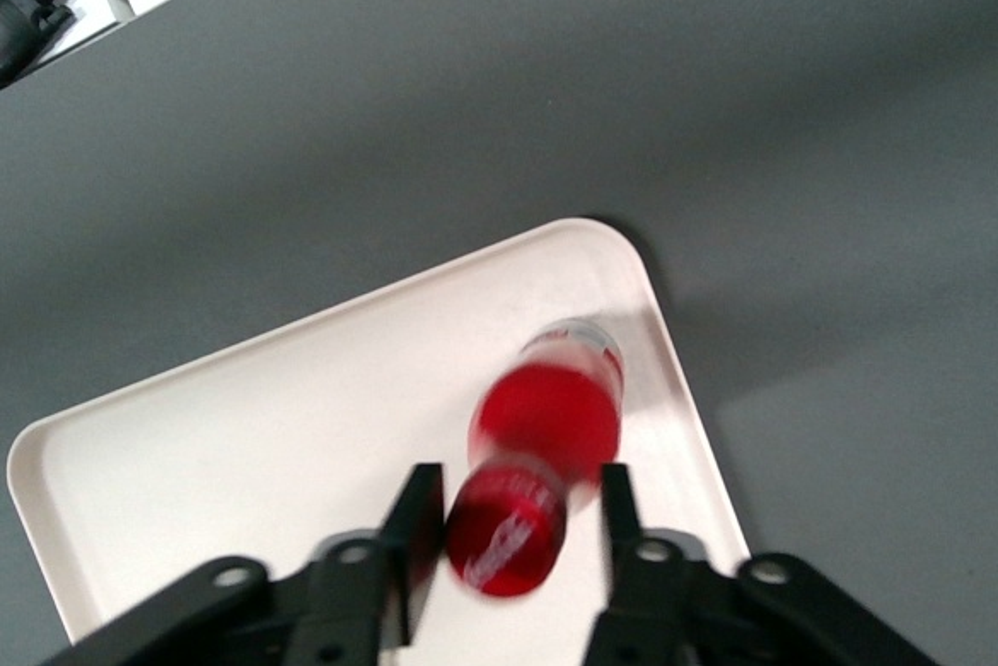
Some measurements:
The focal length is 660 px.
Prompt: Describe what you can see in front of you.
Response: A bottle with a red cap and red markings is on a pale, round-cornered tray, between two black gripper fingers. The tray rests on a plain grey surface. A bit of something black and white shows in the top left corner.

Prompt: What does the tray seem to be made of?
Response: It looks like it's made of smooth, hard plastic.

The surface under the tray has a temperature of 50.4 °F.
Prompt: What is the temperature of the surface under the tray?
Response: 50.4 °F

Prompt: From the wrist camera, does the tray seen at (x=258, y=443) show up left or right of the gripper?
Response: My answer: left.

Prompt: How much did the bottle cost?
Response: Can't tell from the photo.

